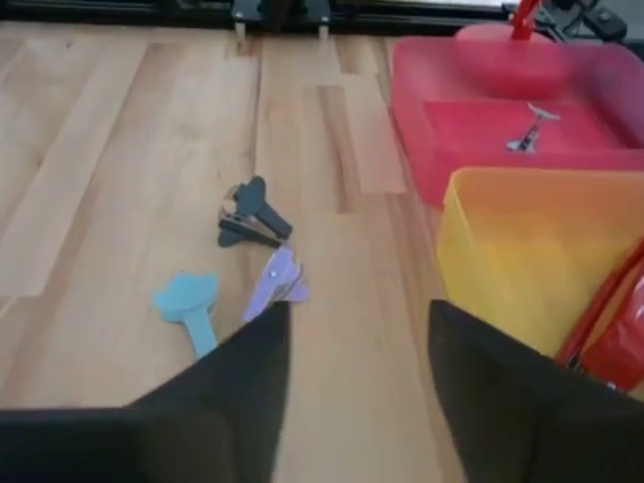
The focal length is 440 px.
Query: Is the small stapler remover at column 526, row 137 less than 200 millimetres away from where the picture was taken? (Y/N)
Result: N
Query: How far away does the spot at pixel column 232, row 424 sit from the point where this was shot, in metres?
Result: Around 0.056 metres.
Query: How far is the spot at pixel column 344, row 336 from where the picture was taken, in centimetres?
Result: It's about 28.8 centimetres away.
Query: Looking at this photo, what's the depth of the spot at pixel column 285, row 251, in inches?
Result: I'd say 10.9 inches.
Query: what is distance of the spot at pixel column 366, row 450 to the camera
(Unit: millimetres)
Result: The camera is 243 millimetres from the spot at pixel column 366, row 450.
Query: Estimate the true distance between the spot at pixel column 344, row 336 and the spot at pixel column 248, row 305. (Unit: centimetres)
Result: I'd say 6.8 centimetres.
